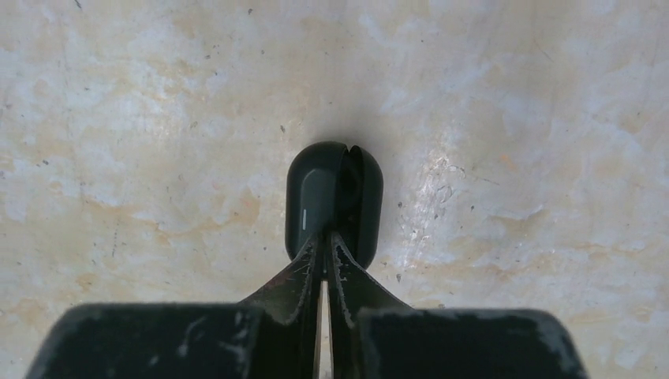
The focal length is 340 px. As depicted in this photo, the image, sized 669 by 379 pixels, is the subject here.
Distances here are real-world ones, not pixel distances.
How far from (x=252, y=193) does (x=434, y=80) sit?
105 millimetres

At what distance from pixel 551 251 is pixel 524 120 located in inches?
2.74

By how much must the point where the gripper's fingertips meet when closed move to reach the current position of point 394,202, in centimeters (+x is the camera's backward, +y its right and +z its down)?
(-2.4, 3.4, -1.5)

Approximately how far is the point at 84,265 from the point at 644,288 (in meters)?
0.31

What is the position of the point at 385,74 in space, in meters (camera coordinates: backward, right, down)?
(-0.157, 0.023, -0.054)

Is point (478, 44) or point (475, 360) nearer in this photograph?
point (475, 360)

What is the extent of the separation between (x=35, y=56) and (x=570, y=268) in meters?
0.29

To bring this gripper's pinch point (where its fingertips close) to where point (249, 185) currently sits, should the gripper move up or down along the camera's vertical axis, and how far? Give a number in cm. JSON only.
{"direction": "up", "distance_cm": 2.4}

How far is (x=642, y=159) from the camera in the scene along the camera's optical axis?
0.518 ft

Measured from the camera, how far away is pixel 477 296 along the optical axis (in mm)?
183

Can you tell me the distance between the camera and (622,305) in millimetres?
178

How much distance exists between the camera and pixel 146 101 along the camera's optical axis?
169mm

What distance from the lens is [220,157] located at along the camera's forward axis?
6.85 inches

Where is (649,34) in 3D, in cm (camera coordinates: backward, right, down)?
(-14.4, 13.4, -6.7)

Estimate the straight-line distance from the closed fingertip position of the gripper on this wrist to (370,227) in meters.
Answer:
0.02

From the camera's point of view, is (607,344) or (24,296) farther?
(24,296)

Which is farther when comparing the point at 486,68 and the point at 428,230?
the point at 428,230

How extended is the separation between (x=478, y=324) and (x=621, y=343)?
0.718 ft

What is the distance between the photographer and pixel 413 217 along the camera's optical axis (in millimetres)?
174

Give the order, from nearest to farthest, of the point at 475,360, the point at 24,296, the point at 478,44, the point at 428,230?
the point at 475,360, the point at 478,44, the point at 428,230, the point at 24,296

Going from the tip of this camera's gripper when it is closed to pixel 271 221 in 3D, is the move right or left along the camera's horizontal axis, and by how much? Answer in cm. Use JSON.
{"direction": "left", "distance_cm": 2.9}

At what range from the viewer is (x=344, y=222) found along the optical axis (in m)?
0.15

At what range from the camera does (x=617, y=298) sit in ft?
0.58

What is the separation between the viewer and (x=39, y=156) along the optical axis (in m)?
0.18

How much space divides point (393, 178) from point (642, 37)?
0.399ft

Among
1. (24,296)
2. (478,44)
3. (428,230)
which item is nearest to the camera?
(478,44)

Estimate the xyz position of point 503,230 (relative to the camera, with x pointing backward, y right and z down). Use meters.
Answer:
(-0.172, 0.086, 0.019)
